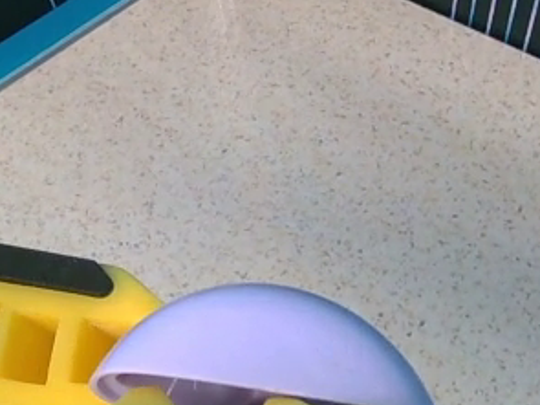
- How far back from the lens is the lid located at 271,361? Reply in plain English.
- The distance between the lens and the lid located at 271,361 is 8.9 centimetres.
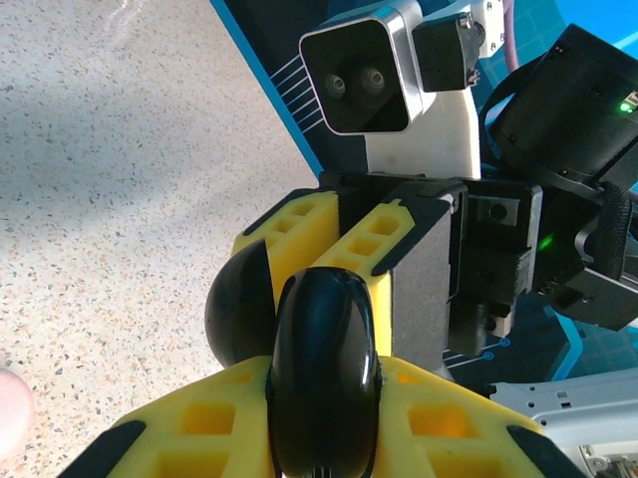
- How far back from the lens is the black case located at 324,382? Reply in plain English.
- The distance between the lens and the black case located at 324,382 is 6.5 centimetres.
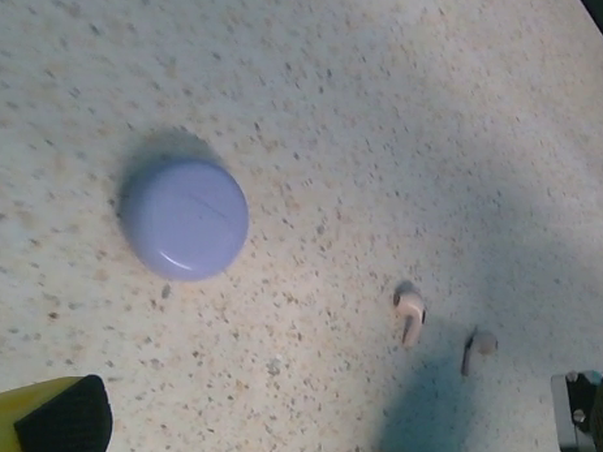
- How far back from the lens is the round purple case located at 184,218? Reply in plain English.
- The distance between the lens and the round purple case located at 184,218 is 19.6 centimetres.
